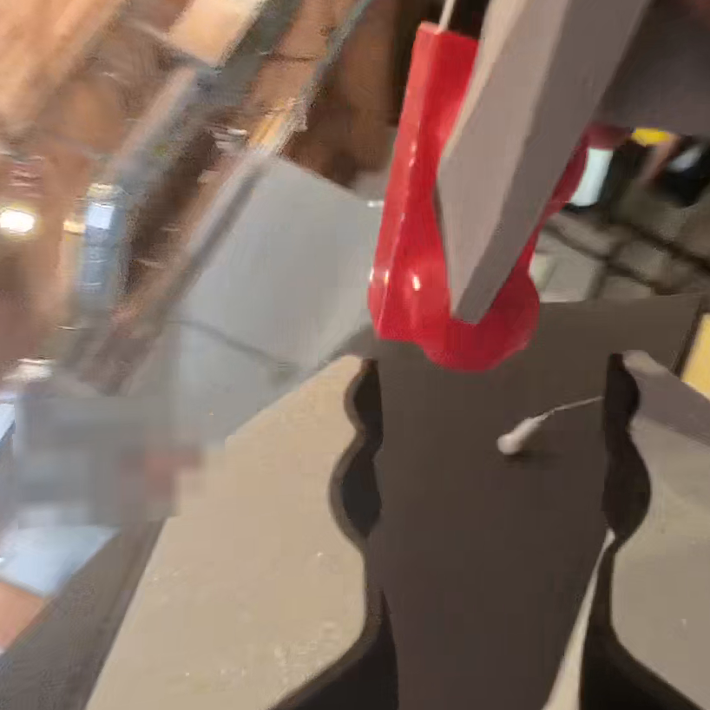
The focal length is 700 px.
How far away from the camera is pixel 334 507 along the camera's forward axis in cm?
9.0

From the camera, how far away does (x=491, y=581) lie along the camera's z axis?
305 millimetres

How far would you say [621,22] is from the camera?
0.322 ft

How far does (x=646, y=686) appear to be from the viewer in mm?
61

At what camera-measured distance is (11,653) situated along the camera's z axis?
3.03 inches

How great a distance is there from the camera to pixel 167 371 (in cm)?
483.3

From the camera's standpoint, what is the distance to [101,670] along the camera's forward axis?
0.073 meters
